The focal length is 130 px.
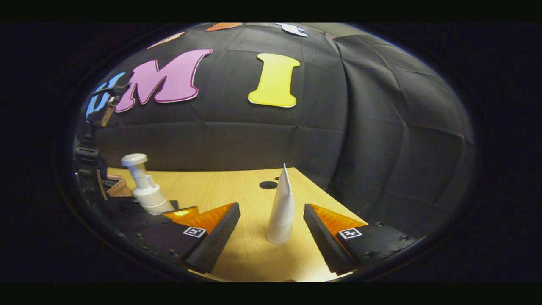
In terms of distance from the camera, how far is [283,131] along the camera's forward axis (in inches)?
19.19

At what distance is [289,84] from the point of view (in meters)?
0.38

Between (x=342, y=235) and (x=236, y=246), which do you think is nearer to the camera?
(x=342, y=235)

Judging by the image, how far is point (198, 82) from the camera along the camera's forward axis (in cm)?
27.4

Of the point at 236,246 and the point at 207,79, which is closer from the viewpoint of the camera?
the point at 236,246

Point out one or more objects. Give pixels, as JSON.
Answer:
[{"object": "counter", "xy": [237, 186]}]

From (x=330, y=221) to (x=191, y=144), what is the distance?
1.568 ft

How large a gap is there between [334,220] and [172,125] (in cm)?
51.4

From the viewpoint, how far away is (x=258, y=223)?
255 mm

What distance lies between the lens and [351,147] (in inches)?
22.52

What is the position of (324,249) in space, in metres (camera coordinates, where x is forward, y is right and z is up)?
(0.069, 0.041, -0.078)

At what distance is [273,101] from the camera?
41.0 cm

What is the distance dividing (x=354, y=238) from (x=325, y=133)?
22.92 inches

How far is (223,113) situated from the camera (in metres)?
0.38

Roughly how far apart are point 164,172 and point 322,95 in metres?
0.79

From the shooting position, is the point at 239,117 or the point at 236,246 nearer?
the point at 236,246

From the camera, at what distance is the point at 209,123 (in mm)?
379

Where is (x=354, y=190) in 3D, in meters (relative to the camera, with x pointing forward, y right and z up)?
(0.608, 0.485, -0.186)
